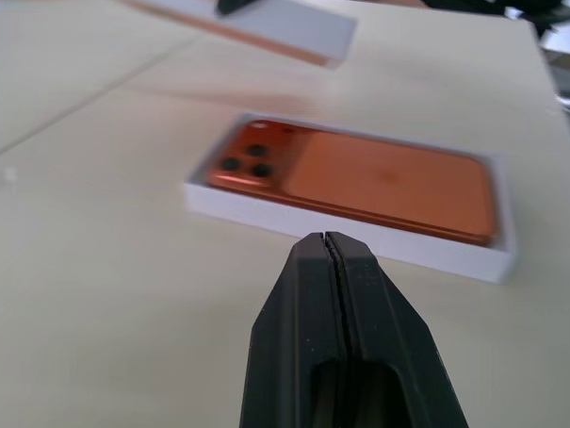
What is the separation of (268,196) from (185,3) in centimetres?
13.0

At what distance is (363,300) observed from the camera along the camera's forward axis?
6.5 cm

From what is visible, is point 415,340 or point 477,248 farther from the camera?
point 477,248

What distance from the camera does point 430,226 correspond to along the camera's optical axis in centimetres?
17.7

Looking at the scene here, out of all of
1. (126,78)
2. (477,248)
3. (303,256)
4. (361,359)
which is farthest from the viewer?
(126,78)

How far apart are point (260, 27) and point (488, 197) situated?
6.45 inches

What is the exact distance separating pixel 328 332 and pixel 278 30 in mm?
214

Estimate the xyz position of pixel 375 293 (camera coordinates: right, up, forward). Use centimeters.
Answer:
(1.6, -1.4, 6.7)

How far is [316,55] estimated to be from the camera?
0.771 feet

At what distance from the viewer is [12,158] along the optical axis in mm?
253

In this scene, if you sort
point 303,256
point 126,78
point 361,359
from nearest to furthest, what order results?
point 361,359 → point 303,256 → point 126,78

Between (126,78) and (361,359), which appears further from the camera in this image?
(126,78)

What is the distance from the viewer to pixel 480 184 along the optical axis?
0.200 m

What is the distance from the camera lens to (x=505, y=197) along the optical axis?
20.0cm

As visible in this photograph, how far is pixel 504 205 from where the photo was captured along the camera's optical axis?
0.193m

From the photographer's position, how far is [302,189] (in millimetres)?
196

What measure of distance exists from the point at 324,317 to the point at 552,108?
1.125 ft

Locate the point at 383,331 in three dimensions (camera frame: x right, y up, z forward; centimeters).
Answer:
(1.6, -1.9, 6.1)

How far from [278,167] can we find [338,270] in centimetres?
14.2

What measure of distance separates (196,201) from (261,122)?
7.3 cm

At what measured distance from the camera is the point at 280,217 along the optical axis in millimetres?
196

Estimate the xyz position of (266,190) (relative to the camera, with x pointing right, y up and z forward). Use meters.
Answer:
(-0.010, 0.012, 0.195)

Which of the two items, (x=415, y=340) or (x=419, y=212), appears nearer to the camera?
(x=415, y=340)
